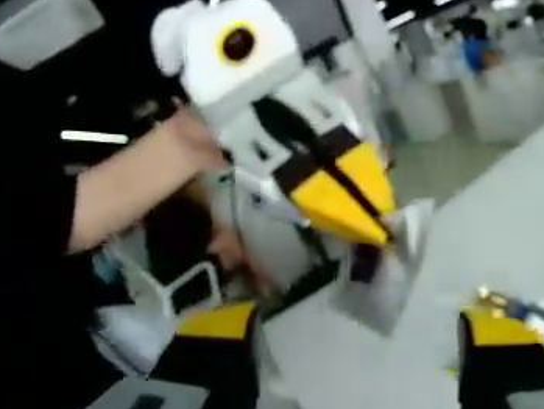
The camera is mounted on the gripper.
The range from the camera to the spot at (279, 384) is 46.4 cm.
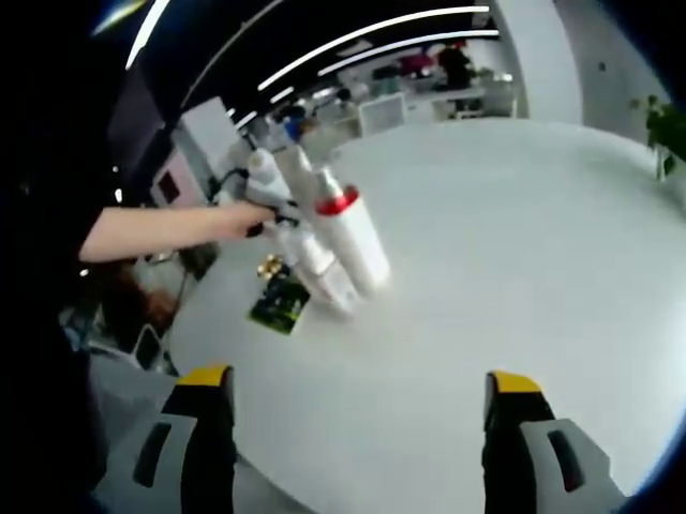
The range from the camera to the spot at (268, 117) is 385.9 cm.
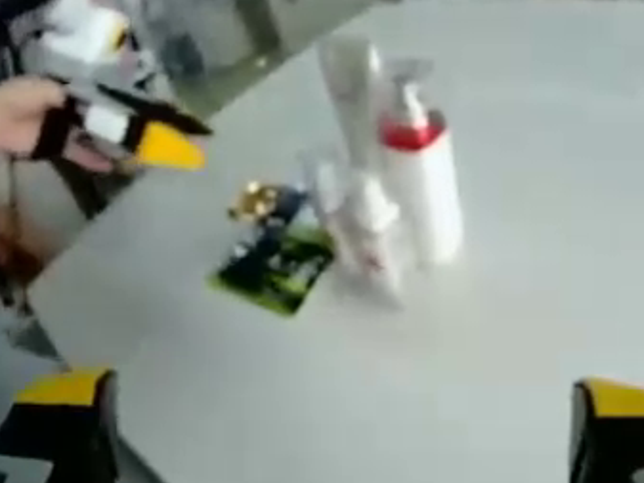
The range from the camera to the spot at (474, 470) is 20.2 cm.
